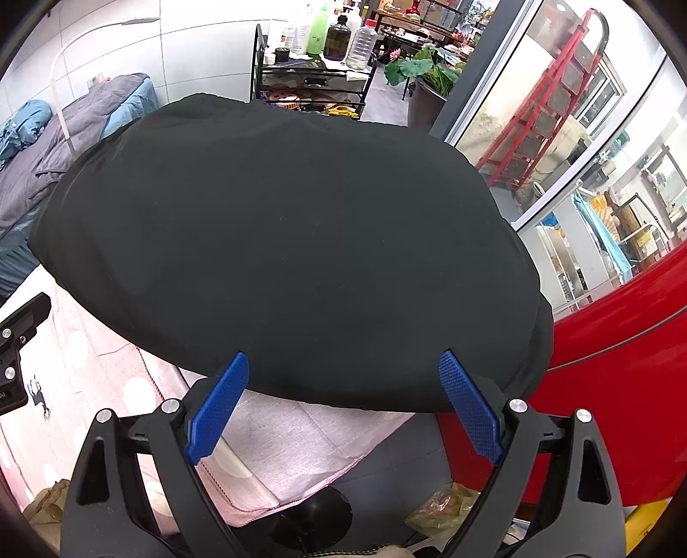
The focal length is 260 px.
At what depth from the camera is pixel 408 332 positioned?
0.544 ft

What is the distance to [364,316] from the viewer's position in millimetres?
163

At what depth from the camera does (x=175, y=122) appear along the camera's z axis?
0.208 meters

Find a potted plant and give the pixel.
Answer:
[425,73]

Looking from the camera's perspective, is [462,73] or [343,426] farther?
[462,73]

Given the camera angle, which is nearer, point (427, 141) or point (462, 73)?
point (427, 141)

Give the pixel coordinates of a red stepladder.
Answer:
(554,107)

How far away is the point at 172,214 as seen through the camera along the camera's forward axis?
159 millimetres

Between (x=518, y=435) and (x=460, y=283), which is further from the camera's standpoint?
(x=460, y=283)

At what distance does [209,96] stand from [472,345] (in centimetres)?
37.6

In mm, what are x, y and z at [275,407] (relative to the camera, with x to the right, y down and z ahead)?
(-90, 174, 317)

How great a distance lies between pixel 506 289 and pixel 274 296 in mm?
180

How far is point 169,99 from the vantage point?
85.5 cm

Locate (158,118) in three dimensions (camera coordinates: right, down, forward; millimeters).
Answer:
(-215, -186, 210)

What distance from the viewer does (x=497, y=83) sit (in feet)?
3.324

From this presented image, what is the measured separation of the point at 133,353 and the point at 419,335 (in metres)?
0.416

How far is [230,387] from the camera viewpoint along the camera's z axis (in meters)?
0.091

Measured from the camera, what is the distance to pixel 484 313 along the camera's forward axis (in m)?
0.178

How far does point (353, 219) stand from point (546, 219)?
1427 millimetres
